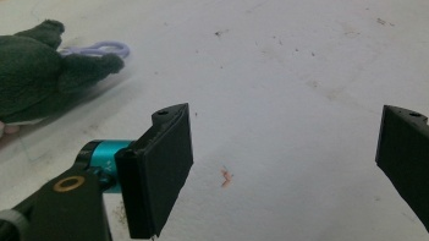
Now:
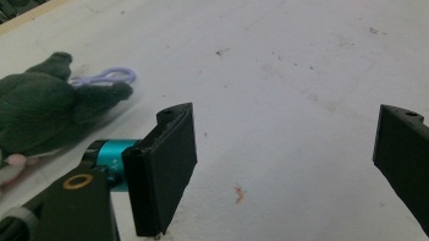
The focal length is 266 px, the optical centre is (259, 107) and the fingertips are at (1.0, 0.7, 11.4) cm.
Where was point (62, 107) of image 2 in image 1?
[47, 73]
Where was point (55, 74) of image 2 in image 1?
[43, 40]
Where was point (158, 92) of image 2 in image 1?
[151, 68]
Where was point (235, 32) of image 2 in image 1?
[236, 14]
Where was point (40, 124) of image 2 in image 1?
[20, 89]
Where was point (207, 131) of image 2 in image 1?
[197, 111]
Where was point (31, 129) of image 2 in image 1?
[10, 93]
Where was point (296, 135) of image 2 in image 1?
[291, 121]
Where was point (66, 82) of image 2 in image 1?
[54, 50]
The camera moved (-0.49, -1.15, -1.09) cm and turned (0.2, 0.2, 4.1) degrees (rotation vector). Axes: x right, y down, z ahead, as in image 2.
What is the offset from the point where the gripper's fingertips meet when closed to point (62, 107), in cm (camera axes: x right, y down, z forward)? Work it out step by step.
Same point in image 1: (47, 73)
Lens distortion: small, but the shift is too small to rely on once the turn is undone
Estimated depth ≈ 18.6 cm
Right of the camera ≈ -13.9 cm
Down from the camera ≈ -0.1 cm
Offset = (right, down, depth) - fingertips = (-13.9, -0.1, 18.6) - (1.0, 0.7, 11.4) = (-14.9, -0.8, 7.2) cm
Is that point where the fingertips would close? no
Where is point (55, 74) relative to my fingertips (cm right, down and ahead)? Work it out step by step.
Same point in image 1: (43, 40)
Lens distortion: small
With the camera's turn undone = (43, 40) rotated by (-0.2, -0.2, -4.1) degrees = (37, 56)
Parallax in x = 37 - 55 = -18 px
Pixels from centre = 37 - 259 = -222 px
Depth = (focal length · move right - pixels from centre · move ahead) / parallax = (266 · (-0.49) - (-222) · (-1.09)) / (-18) = (-130.34 - 241.98) / (-18) = -372.32 / (-18) = 20.7 cm
Right of the camera ≈ -16.0 cm
Down from the camera ≈ -2.7 cm
Offset = (right, down, depth) - fingertips = (-16.0, -2.7, 20.7) - (1.0, 0.7, 11.4) = (-17.0, -3.4, 9.3) cm
Is that point where the fingertips would close? no
